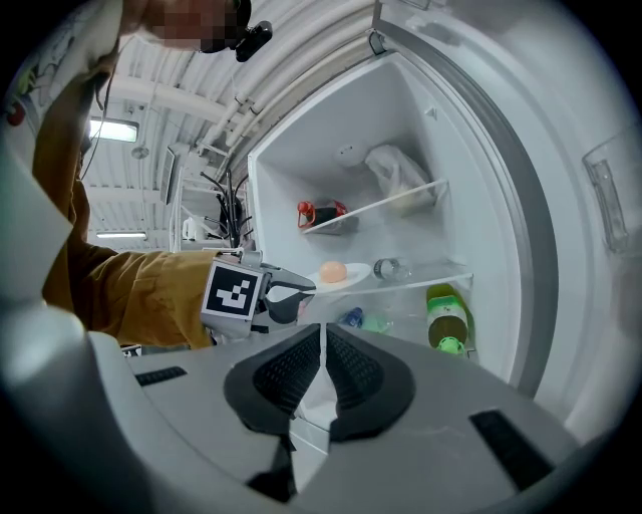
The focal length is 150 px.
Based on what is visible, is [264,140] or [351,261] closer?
[264,140]

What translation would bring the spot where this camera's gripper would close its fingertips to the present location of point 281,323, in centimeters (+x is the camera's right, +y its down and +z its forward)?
(-4.3, 3.7, 7.2)

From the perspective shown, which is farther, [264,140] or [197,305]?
[264,140]

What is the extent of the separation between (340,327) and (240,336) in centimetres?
11.4

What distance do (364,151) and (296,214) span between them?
29.8 cm

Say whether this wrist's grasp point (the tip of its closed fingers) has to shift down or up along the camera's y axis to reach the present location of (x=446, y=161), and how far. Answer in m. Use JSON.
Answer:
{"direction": "up", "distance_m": 0.228}

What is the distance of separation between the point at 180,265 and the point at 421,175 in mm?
539

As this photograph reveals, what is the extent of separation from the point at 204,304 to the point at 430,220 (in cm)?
65.8

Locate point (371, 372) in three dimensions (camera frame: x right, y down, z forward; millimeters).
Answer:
(25, 58, 60)

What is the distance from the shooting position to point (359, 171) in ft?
1.714

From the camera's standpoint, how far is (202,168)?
59.09 inches

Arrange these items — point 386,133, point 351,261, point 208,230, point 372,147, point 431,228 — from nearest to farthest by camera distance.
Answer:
point 386,133, point 372,147, point 431,228, point 351,261, point 208,230

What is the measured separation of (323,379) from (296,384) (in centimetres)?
42.4

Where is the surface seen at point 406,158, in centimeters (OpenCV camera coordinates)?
(24.4, -26.9, 35.7)

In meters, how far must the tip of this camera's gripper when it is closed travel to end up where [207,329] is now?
0.117

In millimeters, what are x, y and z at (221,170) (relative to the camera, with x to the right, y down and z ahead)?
(-1277, -1058, 1596)

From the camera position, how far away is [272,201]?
0.403m

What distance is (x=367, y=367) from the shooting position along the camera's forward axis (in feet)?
0.209

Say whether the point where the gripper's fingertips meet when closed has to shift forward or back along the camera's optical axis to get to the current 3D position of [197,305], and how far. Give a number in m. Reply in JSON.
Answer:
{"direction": "forward", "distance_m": 0.022}

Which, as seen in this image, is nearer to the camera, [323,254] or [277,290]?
[277,290]

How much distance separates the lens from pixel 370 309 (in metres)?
0.613

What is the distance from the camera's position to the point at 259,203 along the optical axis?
369mm

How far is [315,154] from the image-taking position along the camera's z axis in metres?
0.408

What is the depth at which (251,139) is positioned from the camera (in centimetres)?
134.0

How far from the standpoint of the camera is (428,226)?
0.492 m

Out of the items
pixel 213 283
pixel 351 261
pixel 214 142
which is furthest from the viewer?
pixel 214 142

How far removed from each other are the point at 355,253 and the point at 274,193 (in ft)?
1.400
